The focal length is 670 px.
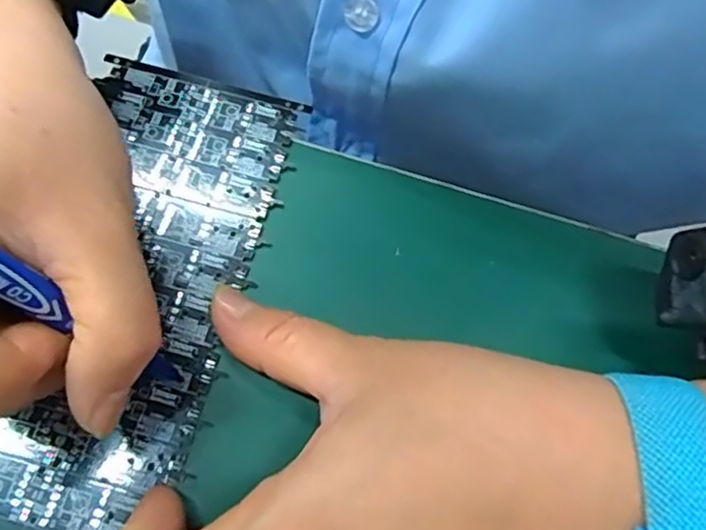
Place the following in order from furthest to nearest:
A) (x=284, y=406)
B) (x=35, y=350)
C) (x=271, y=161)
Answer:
1. (x=271, y=161)
2. (x=284, y=406)
3. (x=35, y=350)

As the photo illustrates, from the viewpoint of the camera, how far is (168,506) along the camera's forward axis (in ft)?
0.626

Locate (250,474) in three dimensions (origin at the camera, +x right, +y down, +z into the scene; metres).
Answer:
(-0.032, 0.063, 0.206)

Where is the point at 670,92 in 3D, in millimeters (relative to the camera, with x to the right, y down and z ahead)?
(91, -50, 194)

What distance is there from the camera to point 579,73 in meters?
0.193

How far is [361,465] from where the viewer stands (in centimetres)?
15.9

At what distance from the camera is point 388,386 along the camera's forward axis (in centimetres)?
17.5

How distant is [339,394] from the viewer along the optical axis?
185 mm

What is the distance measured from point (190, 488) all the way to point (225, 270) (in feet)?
0.228

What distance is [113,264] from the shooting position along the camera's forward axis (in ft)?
0.542

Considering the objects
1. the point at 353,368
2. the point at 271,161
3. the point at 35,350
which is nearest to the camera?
the point at 35,350

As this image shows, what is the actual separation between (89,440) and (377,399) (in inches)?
3.66

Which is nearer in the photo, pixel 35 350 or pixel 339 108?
pixel 35 350

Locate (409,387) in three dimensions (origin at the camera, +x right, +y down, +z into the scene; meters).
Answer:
(0.014, 0.030, 0.173)

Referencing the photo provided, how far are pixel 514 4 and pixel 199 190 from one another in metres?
0.122

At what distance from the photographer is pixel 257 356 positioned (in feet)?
0.665

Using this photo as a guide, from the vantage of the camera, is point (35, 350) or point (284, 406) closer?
point (35, 350)

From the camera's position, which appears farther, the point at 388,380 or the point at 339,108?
the point at 339,108

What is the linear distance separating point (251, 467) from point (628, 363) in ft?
0.415

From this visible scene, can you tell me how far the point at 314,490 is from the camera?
0.157m

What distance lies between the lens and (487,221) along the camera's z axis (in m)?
0.245

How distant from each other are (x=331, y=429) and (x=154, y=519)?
0.193ft

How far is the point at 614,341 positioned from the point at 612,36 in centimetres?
10.2
